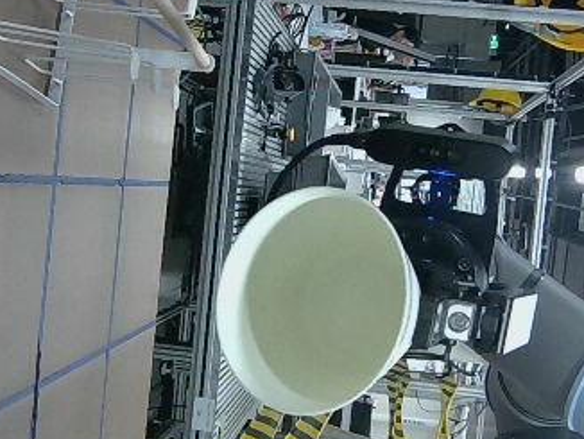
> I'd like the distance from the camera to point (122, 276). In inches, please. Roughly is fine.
Approx. 47 inches.
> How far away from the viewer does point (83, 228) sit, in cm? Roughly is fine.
Approx. 105 centimeters.
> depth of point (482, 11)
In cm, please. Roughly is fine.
Approx. 188 centimeters.
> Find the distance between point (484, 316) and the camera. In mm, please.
Approx. 389 millimeters.
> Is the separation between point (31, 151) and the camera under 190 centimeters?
Yes.
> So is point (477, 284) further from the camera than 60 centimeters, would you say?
No.
